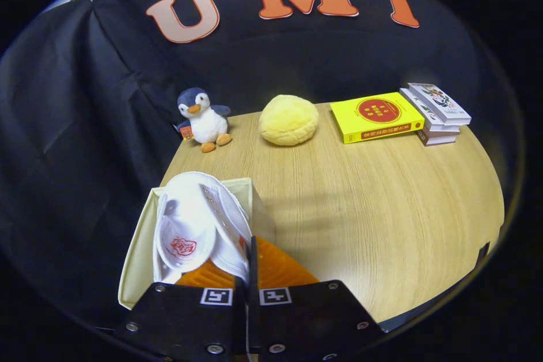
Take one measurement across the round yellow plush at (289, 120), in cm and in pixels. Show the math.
True span ≈ 16.2 cm
Edge pixels: (259, 117), (319, 124)
Span in the image = √((319 - 259)² + (124 - 117)²) = 60 px
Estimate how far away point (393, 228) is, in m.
0.27
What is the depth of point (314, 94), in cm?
66.9
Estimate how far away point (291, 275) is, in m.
0.09
